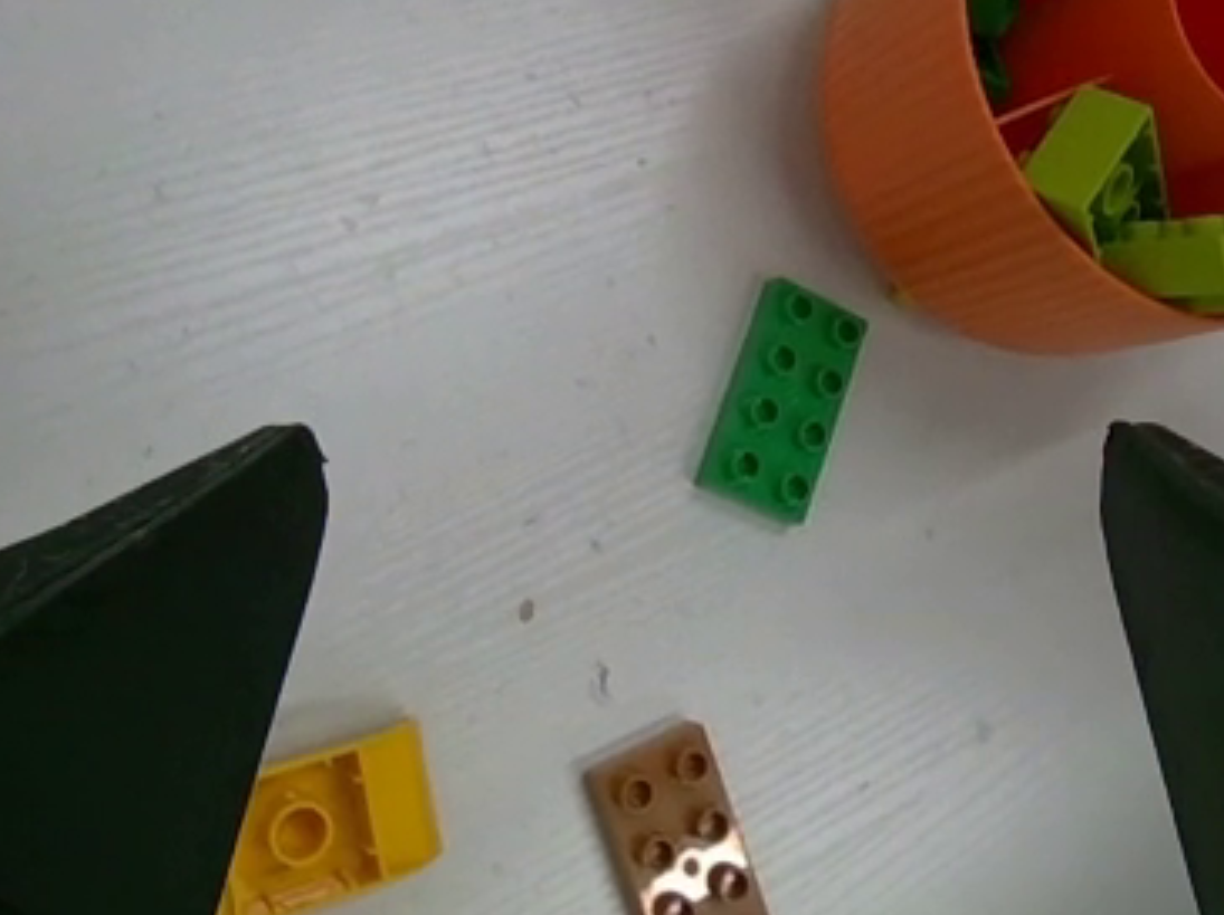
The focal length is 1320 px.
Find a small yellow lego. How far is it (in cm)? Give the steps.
Position in the image: (337, 819)
Endpoints: (292, 759), (339, 899)
Size in the image = sqrt((339 - 292)^2 + (899 - 759)^2) = 148 px
Actual size: about 3.2 cm
Distance = focal length * actual size / size in the image = 1320 * 3.2 / 148 = 28.5 cm
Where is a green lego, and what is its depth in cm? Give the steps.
Position in the image: (769, 440)
Endpoints: (748, 503), (820, 300)
Size in the image = sqrt((820 - 748)^2 + (503 - 300)^2) = 215 px
Actual size: about 6.1 cm
Distance = focal length * actual size / size in the image = 1320 * 6.1 / 215 = 37.5 cm
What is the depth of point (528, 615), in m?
0.334
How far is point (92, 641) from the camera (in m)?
0.100
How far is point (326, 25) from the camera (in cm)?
33.9
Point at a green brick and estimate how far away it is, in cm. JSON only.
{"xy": [1091, 172], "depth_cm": 30.6}
